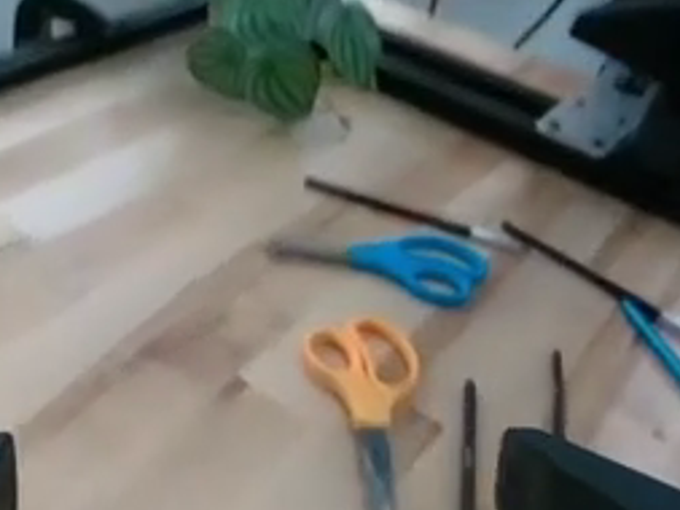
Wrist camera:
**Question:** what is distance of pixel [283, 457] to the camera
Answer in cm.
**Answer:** 36.9 cm

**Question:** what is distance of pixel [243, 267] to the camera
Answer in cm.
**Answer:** 47.2 cm

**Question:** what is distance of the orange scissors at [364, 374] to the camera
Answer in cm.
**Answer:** 41.5 cm

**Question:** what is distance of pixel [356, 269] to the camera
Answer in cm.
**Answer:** 49.3 cm

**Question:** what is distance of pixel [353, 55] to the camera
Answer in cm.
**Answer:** 58.9 cm

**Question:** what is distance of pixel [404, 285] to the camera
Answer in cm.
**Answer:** 48.9 cm

